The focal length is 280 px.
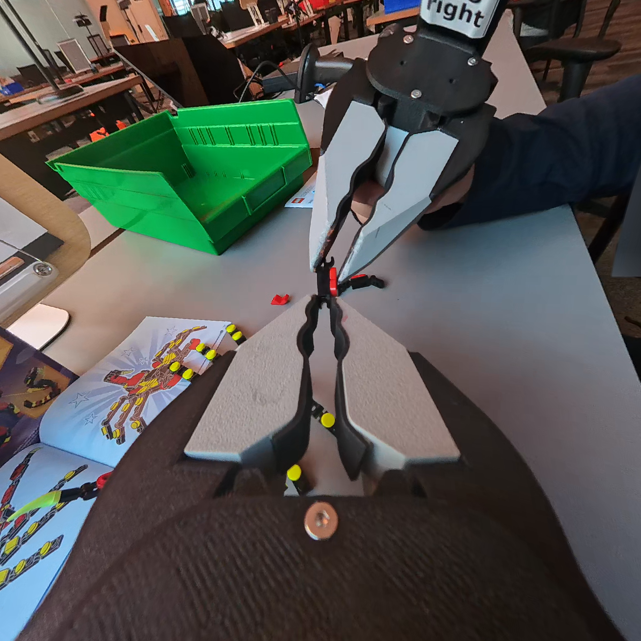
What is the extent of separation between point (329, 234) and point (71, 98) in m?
2.195

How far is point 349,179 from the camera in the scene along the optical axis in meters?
0.150

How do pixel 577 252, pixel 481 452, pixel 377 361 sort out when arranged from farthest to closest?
pixel 577 252 → pixel 377 361 → pixel 481 452

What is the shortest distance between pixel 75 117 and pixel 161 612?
213.1cm

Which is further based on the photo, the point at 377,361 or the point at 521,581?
the point at 377,361

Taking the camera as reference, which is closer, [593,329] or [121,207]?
[593,329]

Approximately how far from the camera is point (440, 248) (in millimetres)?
273

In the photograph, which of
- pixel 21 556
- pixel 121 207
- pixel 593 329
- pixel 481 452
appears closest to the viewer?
pixel 481 452

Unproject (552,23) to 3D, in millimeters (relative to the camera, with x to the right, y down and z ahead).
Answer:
(1474, -1882, 1779)

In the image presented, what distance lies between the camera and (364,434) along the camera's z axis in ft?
0.224

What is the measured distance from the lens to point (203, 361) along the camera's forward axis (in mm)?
236

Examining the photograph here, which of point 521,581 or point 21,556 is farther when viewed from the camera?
point 21,556

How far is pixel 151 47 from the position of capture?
0.656 meters

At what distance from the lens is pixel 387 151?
0.181 m

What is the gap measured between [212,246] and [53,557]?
0.278 meters

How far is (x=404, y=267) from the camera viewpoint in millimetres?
265

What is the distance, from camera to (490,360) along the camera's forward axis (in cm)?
18.8

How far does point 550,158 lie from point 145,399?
394 mm

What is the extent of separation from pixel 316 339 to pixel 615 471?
0.611ft

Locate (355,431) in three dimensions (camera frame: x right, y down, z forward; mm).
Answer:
(9, 28, 69)

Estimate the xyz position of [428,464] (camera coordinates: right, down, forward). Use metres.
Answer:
(0.024, 0.032, 0.062)

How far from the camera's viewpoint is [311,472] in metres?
0.165
